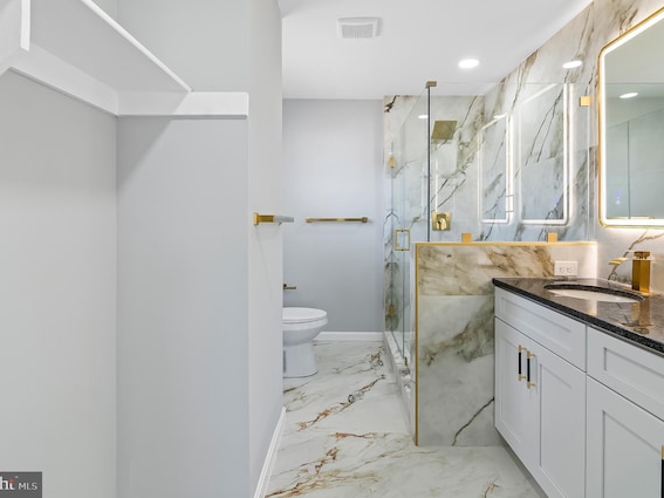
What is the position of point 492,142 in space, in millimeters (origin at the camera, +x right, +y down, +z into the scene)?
(915, -608, 2411)

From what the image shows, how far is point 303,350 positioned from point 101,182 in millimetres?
2141

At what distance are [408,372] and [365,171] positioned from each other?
2.13 m

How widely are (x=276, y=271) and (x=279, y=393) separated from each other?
675mm

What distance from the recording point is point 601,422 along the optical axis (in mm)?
1309

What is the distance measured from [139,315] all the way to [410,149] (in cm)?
201

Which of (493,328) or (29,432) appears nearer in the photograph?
(29,432)

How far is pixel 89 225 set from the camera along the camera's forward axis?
1392mm

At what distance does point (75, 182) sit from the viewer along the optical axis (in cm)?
131

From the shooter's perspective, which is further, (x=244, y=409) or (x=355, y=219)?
(x=355, y=219)

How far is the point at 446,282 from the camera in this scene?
86.7 inches

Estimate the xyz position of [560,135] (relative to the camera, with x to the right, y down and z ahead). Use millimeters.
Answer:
(1245, -620, 2302)

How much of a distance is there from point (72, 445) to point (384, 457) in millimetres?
1405

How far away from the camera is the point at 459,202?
7.76ft

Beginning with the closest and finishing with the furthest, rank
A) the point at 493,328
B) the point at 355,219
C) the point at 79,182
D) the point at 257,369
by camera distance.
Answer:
the point at 79,182, the point at 257,369, the point at 493,328, the point at 355,219

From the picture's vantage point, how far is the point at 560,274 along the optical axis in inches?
85.3

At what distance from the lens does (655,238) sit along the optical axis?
180 centimetres

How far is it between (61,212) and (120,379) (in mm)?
657

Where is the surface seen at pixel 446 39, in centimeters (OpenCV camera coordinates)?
(76, -138, 279)

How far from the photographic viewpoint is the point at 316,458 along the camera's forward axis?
6.90 feet

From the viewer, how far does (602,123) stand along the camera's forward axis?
83.2 inches

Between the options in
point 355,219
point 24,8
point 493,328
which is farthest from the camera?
point 355,219
